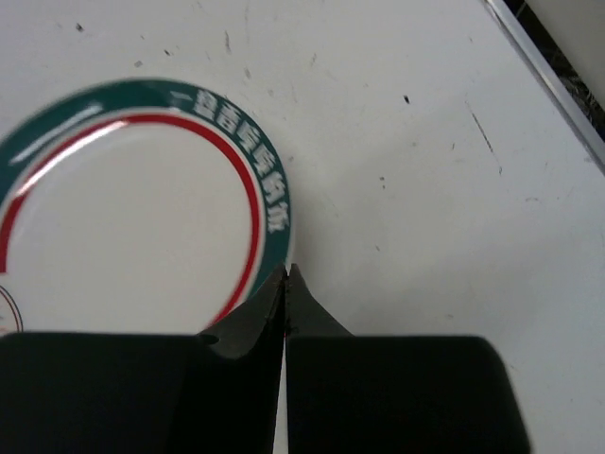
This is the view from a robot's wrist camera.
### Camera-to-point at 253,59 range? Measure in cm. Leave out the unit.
25.3

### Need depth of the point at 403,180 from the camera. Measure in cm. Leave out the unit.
25.0

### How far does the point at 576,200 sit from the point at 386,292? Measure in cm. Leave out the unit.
14.7

